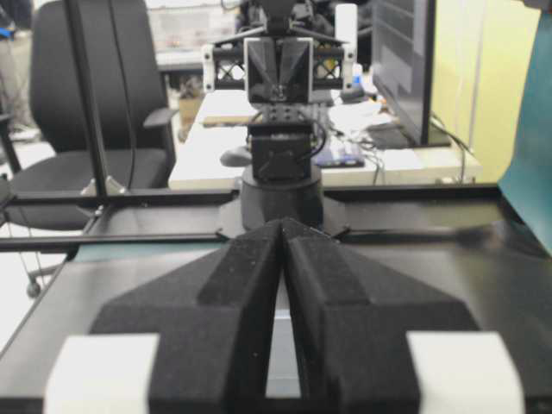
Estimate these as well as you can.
How far back from the lens is pixel column 392, row 170 (metres)? Roughly is fine.
1.10m
how far away is pixel column 547, row 310 from the camera in this shot
In metres, please. Roughly is fine.
0.62m
distance from camera to pixel column 342, row 373 (metres)? Roughly is fine.
0.08m
Taking pixel column 69, row 327 as the closer one, how much farther is pixel column 213, row 150 (metres)? Roughly is fine.
0.57m
How far is pixel column 260, row 153 from me, looking through this camera (metres)? Roughly is fine.
0.70m
Guess how far pixel column 327, row 318 is from the lens. In metres, please. Roughly is fine.
0.08m
Measure how far pixel column 213, row 150 and pixel column 69, row 327 are from each other. In metres, please. Roughly is fine.
0.64m
